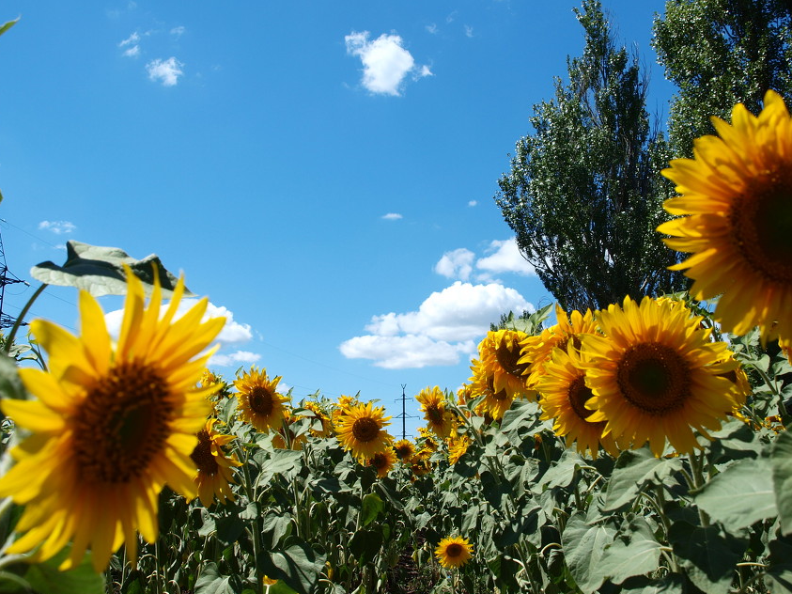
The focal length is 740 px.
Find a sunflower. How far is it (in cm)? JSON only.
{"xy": [107, 425], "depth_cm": 50.9}
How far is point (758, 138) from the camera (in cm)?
57.4
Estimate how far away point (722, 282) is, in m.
0.59
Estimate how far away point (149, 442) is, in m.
0.52
